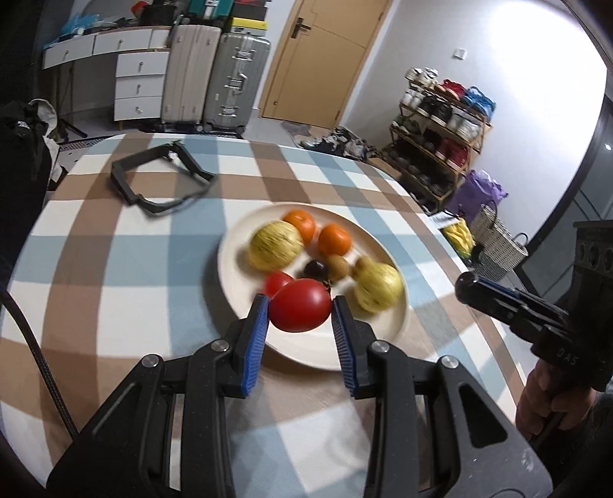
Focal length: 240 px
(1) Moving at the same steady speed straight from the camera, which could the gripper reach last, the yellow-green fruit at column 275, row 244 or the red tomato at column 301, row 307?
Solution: The yellow-green fruit
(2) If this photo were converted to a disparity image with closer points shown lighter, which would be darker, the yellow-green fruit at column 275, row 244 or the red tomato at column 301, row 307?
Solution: The yellow-green fruit
